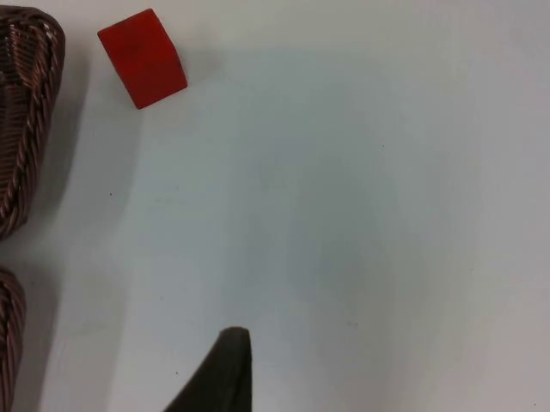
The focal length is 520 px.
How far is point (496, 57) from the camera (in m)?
0.465
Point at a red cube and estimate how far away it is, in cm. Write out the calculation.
Position in the image: (143, 57)
Opposite edges: (116, 72), (173, 44)
Apparent size = sqrt((173 - 116)^2 + (72 - 44)^2) = 64 px
Physical size: about 4.9 cm
Distance = focal length * physical size / apparent size = 520 * 4.9 / 64 = 39.8 cm
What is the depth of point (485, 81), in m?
0.456
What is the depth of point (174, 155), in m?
0.436
